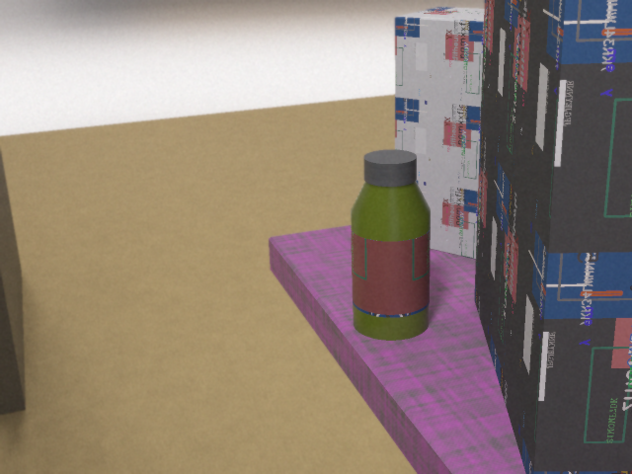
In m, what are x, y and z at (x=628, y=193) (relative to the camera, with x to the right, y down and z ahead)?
(0.116, -0.016, 0.322)

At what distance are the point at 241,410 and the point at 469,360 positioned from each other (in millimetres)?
1539

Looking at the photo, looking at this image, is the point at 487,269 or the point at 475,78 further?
the point at 475,78

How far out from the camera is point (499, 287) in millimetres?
453

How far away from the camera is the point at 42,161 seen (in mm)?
3967

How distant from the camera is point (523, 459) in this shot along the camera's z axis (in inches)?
15.41

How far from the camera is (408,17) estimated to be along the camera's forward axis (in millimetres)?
590

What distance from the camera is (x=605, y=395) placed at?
35.4 cm

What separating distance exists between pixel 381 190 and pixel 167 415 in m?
1.579

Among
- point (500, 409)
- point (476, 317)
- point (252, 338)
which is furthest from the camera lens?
point (252, 338)

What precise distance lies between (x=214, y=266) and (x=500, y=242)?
2345mm

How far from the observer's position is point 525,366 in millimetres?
383

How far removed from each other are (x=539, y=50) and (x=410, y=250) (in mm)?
172

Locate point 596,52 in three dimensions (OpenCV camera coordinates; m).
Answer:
(0.098, -0.064, 0.304)

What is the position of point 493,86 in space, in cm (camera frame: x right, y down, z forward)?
(9.4, -8.0, 46.1)

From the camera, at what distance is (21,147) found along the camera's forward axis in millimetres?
4211

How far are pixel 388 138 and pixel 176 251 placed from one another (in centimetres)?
157.0

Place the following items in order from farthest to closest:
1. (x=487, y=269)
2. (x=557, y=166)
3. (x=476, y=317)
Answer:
(x=476, y=317) → (x=487, y=269) → (x=557, y=166)

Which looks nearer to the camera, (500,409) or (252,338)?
(500,409)

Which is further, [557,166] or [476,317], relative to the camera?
[476,317]

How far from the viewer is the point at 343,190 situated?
3426 millimetres

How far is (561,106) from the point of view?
0.312 meters

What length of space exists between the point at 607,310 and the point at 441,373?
147mm
